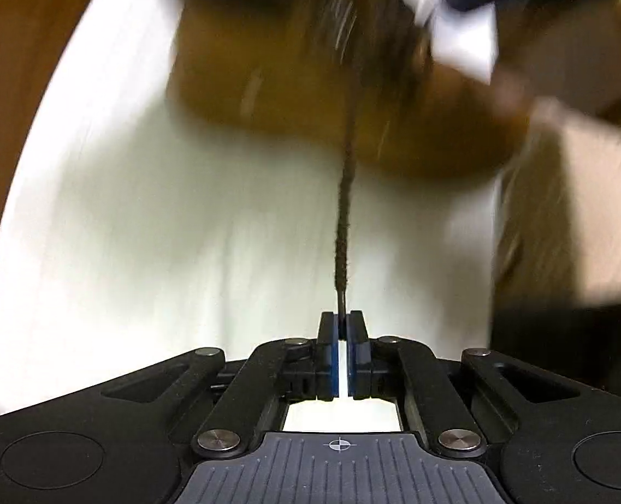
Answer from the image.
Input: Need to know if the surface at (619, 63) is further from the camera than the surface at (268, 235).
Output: yes
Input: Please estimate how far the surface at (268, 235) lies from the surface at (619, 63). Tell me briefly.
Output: The Euclidean distance from the surface at (268, 235) to the surface at (619, 63) measures 180.8 centimeters.
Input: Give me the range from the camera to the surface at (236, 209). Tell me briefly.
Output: The surface at (236, 209) lies at roughly 30.2 centimeters from the camera.
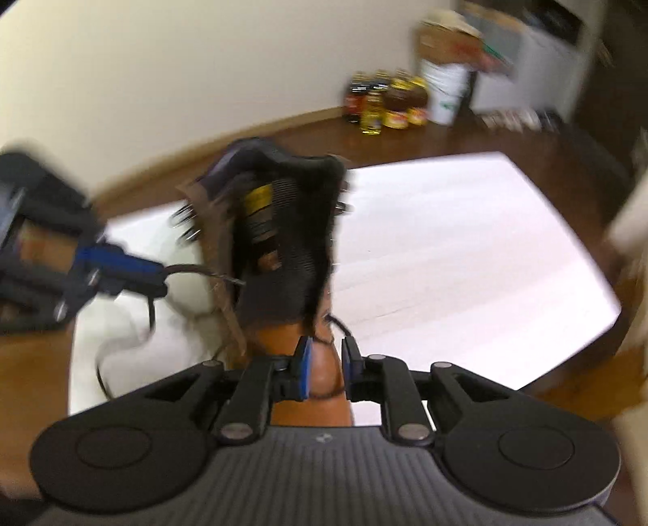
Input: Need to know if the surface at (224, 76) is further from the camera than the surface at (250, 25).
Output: yes
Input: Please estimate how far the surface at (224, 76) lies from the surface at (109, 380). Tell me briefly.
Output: The Euclidean distance from the surface at (224, 76) to the surface at (109, 380) measures 158.4 centimeters.
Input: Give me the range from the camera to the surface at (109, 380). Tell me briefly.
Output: The surface at (109, 380) lies at roughly 25.0 centimeters from the camera.
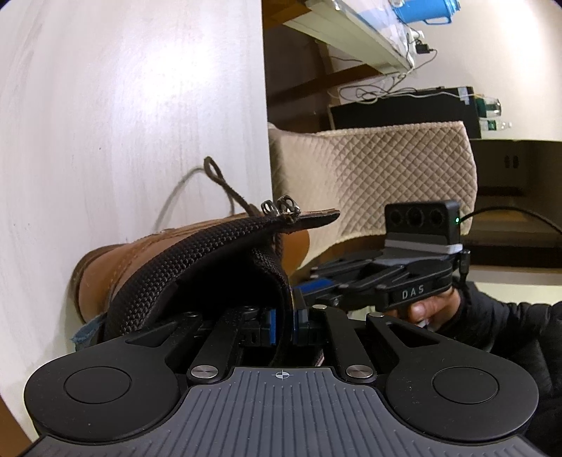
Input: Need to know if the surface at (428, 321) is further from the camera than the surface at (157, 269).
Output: yes
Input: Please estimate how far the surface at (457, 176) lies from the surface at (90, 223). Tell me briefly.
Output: The Euclidean distance from the surface at (457, 176) to the surface at (90, 223) measures 100.8 centimeters.
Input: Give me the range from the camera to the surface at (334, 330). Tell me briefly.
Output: The surface at (334, 330) lies at roughly 8.5 centimeters from the camera.
